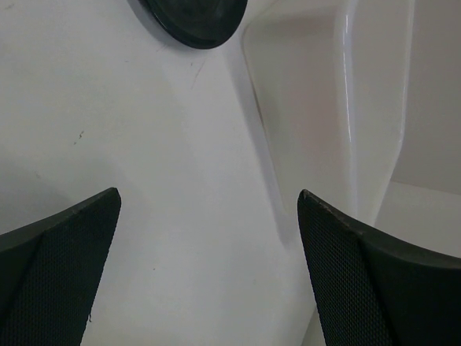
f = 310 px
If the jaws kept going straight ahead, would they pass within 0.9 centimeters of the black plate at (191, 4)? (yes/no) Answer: No.
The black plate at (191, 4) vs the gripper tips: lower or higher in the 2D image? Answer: Higher.
